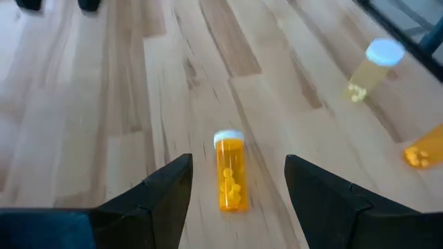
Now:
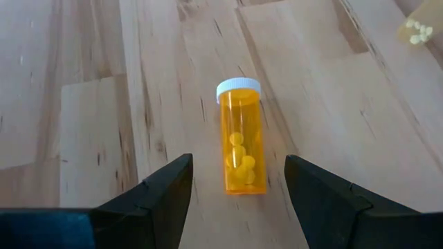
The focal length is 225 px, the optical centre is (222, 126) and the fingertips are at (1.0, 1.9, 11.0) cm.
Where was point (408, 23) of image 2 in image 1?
[350, 87]
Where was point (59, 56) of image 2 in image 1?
[106, 116]
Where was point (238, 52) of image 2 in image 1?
[229, 110]
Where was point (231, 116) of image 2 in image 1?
[223, 157]
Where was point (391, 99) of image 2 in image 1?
[339, 140]
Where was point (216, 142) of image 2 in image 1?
[213, 176]
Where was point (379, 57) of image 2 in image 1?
[330, 110]
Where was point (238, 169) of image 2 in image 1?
[228, 193]
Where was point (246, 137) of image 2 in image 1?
[234, 171]
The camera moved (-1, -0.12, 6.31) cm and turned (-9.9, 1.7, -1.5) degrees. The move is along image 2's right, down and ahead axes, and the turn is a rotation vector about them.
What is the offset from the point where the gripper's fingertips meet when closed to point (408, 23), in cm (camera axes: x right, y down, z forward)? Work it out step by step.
In image 1: (350, 87)
Lens distortion: small
Corrected for the turn = (350, 87) rotated by (9.9, -1.7, 1.5) degrees = (348, 50)
Disparity in x = 348 - 408 = -60 px
Pixels from centre = 348 - 222 = 126 px
Depth = (focal length × move right - pixels from centre × move ahead) / disparity = (225 × (-1) - 126 × 6.31) / (-60) = (-225 - 795.06) / (-60) = -1020.06 / (-60) = 17.0 cm
Right of the camera ≈ 14.2 cm
Down from the camera ≈ -7.9 cm
Offset = (right, down, depth) - fingertips = (14.2, -7.9, 17.0) - (1.0, 1.9, 11.0) = (13.2, -9.8, 6.0) cm
Between the fingers? no
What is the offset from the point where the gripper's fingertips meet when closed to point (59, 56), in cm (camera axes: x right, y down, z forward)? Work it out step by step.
In image 1: (106, 116)
Lens distortion: small
Corrected for the turn = (106, 116) rotated by (9.9, -1.7, 1.5) degrees = (95, 73)
Disparity in x = 95 - 59 = 36 px
Pixels from centre = 95 - 222 = -127 px
Depth = (focal length × move right - pixels from centre × move ahead) / disparity = (225 × (-1) - (-127) × 6.31) / 36 = (-225 - (-801.37)) / 36 = 576.37 / 36 = 16.0 cm
Right of the camera ≈ -11.8 cm
Down from the camera ≈ -5.0 cm
Offset = (right, down, depth) - fingertips = (-11.8, -5.0, 16.0) - (1.0, 1.9, 11.0) = (-12.8, -6.9, 5.0) cm
Between the fingers? no
